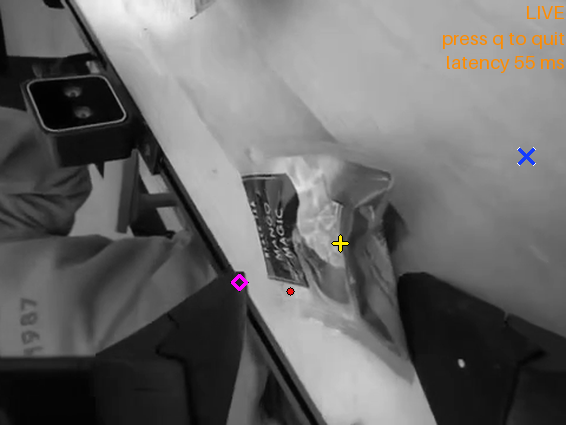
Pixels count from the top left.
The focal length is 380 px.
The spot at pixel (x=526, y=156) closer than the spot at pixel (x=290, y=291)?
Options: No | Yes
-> Yes
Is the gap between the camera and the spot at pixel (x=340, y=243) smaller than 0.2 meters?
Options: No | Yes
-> Yes
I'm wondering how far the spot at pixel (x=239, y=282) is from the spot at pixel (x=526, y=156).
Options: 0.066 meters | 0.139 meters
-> 0.066 meters
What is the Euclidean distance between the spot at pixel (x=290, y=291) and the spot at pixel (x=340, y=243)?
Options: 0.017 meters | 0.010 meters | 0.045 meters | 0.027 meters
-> 0.027 meters
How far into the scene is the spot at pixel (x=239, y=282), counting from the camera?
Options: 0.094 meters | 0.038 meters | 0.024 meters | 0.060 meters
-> 0.094 meters
